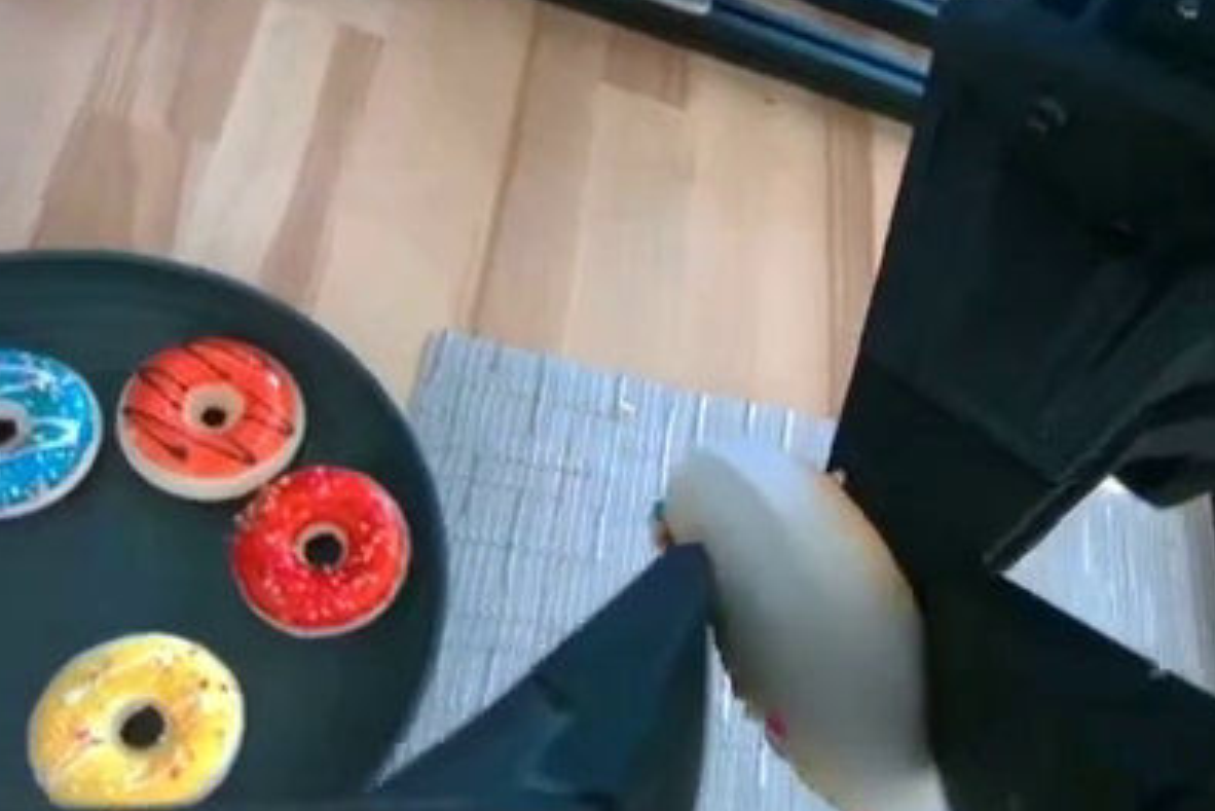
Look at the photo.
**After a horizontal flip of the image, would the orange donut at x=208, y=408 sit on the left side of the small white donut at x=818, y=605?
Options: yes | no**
no

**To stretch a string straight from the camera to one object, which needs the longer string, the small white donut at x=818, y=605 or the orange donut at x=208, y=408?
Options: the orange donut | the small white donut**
the orange donut

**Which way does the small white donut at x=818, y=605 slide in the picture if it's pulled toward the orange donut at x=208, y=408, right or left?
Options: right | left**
left

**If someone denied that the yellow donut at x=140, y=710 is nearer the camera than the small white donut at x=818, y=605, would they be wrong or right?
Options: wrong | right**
right

